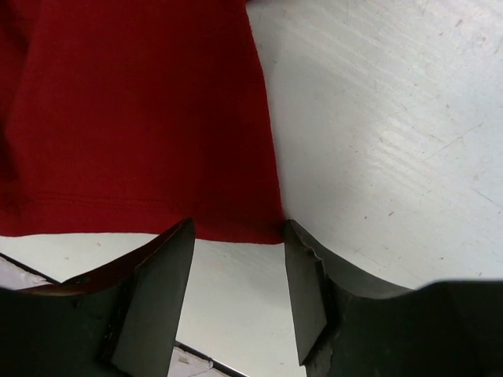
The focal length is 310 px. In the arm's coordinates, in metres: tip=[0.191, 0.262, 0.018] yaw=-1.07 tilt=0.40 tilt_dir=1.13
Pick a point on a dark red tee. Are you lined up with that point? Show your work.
Dark red tee: pixel (141, 118)
Spot straight below the gripper: (239, 224)
Error right in the picture ≈ -0.041 m
Error up in the picture ≈ 0.051 m
Picture right, in the arm's axes = (cos(yaw), sin(yaw)) = (cos(-1.07), sin(-1.07)) = (0.480, -0.877)
Picture up, in the arm's axes = (-sin(yaw), cos(yaw)) = (0.877, 0.480)
Move = error right × picture right + error up × picture up = -0.041 × (0.480, -0.877) + 0.051 × (0.877, 0.480) = (0.025, 0.060) m
Target = tip + move = (0.191, 0.262) + (0.025, 0.060) = (0.216, 0.322) m
Length of the move = √(0.025² + 0.060²) = 0.065 m
Lined up (within 0.02 m)? 0.065 ≥ 0.02, so no
